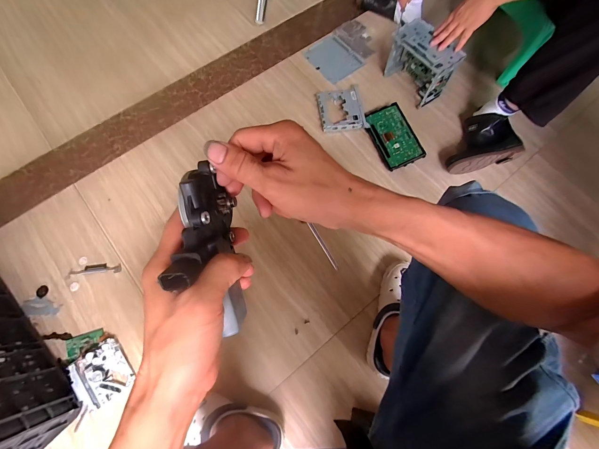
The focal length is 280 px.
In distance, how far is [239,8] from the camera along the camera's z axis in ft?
3.426

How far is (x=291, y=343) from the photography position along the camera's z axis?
69.2 centimetres

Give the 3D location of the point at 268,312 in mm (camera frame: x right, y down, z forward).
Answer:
(-79, 227, 710)

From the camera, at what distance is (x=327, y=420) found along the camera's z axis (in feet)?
2.098

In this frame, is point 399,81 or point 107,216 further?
point 399,81

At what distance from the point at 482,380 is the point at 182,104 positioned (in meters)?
1.010

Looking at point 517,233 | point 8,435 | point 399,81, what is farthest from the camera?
point 399,81

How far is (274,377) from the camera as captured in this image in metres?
0.663

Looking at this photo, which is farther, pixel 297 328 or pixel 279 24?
pixel 279 24

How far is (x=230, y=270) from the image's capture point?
0.658 feet

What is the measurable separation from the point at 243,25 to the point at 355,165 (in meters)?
0.696

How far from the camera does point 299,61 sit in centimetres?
95.4

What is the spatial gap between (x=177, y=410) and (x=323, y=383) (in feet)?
1.866

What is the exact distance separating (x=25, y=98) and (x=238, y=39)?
0.731 metres

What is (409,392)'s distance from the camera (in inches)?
13.41

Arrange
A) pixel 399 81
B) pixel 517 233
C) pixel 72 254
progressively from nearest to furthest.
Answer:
pixel 517 233 < pixel 72 254 < pixel 399 81

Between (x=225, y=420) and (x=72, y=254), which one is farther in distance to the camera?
(x=72, y=254)

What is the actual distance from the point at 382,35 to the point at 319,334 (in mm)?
1043

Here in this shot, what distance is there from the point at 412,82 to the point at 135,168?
0.926m

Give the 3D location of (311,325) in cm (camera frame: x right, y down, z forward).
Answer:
(2.9, 25.7, 70.4)

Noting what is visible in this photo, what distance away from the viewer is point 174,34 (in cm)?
100.1

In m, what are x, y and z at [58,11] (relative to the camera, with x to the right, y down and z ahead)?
(-0.901, -0.797, 1.034)

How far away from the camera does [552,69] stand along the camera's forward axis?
580 mm
